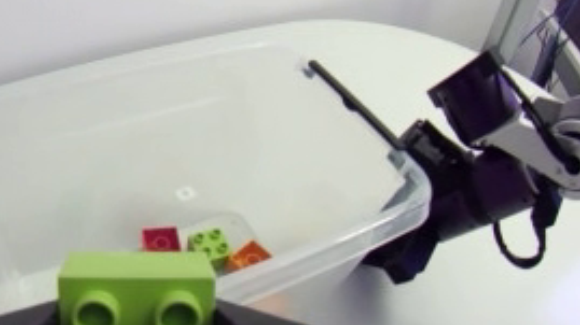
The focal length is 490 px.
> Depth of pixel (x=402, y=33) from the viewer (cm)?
About 90.6 centimeters.
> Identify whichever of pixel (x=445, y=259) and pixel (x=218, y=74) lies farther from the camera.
Pixel (x=445, y=259) is further.
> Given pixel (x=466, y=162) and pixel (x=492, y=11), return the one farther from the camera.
Pixel (x=492, y=11), I'd say.
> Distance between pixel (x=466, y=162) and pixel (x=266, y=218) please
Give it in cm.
20.5 centimeters or so.
